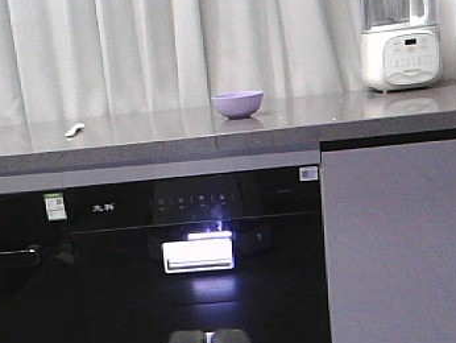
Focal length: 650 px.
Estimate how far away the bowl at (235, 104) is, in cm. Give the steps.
True size ≈ 11.8 cm
Endpoints: (214, 104), (260, 104)
Size in the image = 260 − 214 = 46 px
Distance = focal length × true size ÷ size in the image = 650 × 11.8 ÷ 46 = 166.7 cm
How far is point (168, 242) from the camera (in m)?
1.487
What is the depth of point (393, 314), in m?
1.503
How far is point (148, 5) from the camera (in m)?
1.966
